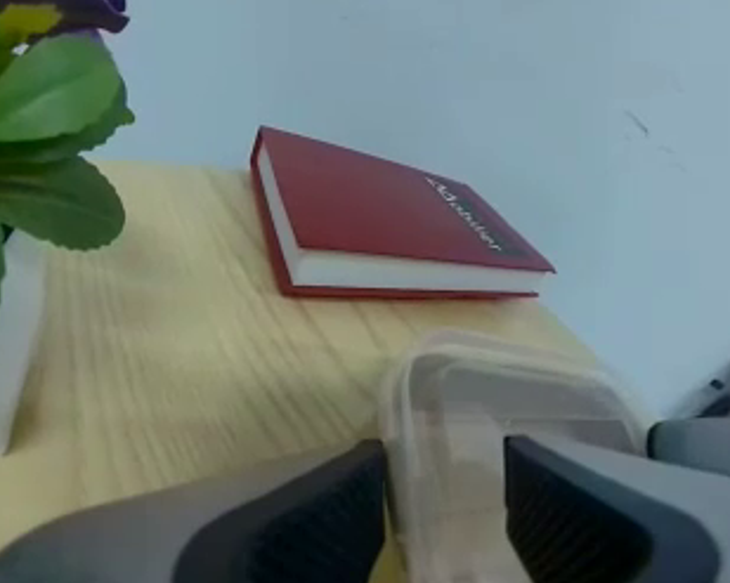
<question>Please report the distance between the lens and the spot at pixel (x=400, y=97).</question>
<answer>40.0 cm</answer>
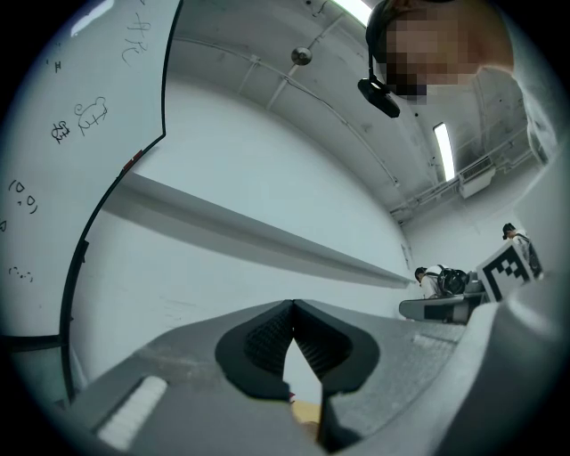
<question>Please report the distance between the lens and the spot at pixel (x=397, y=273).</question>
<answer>155.4 cm</answer>
